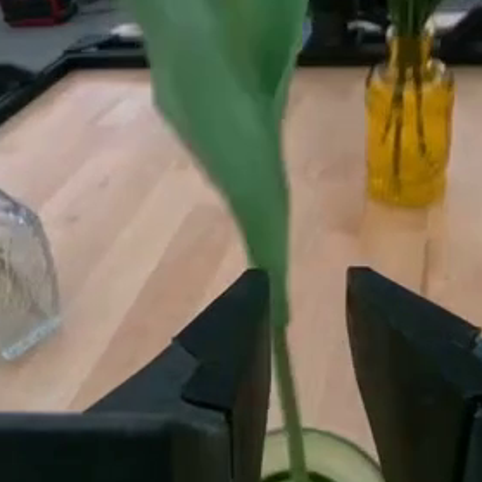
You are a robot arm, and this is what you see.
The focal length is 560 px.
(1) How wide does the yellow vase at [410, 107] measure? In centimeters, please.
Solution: ~6.0 cm
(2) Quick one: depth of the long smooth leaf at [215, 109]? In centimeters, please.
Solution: ~10.9 cm
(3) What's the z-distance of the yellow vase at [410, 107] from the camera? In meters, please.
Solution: ~0.388 m
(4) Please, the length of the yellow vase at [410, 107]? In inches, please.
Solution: ~4.9 in
